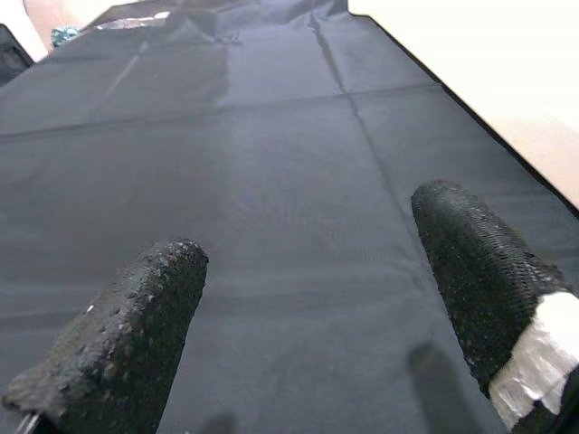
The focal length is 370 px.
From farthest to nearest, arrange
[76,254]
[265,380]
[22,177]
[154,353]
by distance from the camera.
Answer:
[22,177]
[76,254]
[265,380]
[154,353]

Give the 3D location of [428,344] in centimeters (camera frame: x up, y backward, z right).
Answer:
(-6.2, -17.8, 6.3)

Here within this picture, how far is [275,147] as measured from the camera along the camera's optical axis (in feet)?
1.048

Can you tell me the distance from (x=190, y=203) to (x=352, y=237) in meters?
0.122

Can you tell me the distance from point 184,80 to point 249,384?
38.4cm

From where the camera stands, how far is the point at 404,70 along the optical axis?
16.39 inches

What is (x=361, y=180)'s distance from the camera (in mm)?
278

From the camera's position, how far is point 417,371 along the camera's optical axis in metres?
0.169

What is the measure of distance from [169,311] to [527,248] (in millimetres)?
73

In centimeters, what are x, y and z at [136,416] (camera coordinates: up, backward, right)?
(-3.6, -6.6, -2.9)

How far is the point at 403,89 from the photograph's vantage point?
15.06 inches

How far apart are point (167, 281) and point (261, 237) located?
16.3cm

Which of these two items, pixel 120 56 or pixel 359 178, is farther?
pixel 120 56

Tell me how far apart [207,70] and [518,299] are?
466 mm

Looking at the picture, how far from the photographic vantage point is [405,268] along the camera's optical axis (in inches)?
8.41

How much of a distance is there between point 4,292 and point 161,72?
0.333 m

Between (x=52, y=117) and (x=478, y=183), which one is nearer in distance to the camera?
(x=478, y=183)

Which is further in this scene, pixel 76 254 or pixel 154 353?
pixel 76 254

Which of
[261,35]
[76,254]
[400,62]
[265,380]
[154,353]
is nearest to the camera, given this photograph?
[154,353]

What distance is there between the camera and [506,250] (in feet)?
0.230

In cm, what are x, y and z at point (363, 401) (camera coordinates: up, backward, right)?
(-8.2, -16.1, 2.9)

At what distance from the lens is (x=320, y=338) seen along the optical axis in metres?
0.186

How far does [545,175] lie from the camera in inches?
9.85
